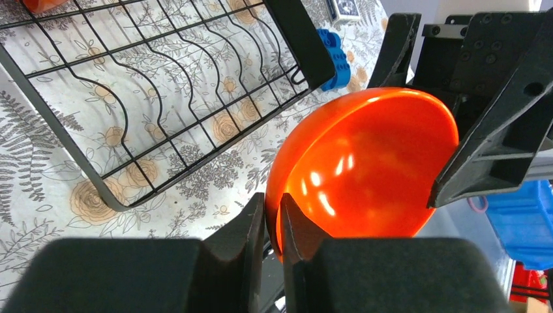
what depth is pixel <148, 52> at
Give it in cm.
28.4 cm, roughly.
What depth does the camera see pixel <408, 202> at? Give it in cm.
I'd estimate 17.2 cm.
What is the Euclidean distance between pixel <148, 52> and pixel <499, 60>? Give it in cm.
I get 29.6 cm.
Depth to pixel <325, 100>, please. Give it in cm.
About 43.3 cm.
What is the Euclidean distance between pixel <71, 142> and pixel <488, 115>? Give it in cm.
About 24.4 cm, straight-line.
